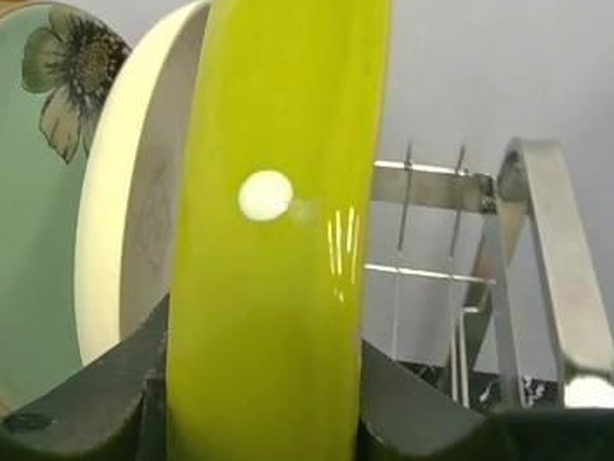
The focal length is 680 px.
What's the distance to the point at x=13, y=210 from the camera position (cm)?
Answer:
25.6 centimetres
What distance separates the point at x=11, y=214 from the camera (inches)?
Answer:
10.0 inches
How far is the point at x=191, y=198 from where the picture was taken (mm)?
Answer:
85 millimetres
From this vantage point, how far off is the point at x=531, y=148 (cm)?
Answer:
34.8 centimetres
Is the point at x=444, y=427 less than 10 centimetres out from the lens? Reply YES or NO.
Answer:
YES
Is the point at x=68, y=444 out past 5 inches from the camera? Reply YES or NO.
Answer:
NO
